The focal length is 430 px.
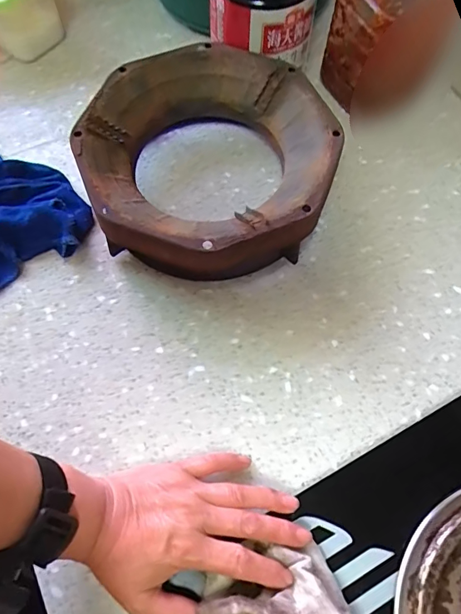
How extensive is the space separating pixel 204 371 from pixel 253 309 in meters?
0.077

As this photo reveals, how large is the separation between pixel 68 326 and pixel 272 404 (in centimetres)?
20.4

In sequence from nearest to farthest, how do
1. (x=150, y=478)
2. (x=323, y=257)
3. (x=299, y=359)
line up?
(x=150, y=478) → (x=299, y=359) → (x=323, y=257)

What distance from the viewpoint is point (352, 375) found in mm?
400

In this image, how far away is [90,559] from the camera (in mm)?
297

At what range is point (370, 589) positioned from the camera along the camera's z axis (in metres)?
0.327

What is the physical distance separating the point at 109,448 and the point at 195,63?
1.245ft

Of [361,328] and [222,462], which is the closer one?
[222,462]

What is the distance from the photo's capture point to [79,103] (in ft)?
1.661

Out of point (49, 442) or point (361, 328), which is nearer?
point (49, 442)

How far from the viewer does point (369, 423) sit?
383 millimetres

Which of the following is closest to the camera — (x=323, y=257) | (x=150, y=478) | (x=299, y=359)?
(x=150, y=478)

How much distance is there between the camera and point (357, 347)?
0.410 meters

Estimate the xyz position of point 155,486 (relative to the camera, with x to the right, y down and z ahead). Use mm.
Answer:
(-58, 138, 332)

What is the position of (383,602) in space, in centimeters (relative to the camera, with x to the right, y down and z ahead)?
(11.4, 22.0, 32.3)

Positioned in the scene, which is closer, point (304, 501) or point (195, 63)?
point (304, 501)

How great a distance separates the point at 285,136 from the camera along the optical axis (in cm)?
43.7

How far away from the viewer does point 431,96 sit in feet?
1.765

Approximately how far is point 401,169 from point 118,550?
468 mm

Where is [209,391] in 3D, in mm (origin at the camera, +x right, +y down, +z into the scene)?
(-19, 76, 391)

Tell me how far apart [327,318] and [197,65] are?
0.942 feet

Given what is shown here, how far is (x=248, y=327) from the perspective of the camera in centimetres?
41.5

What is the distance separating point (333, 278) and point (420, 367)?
0.118 meters
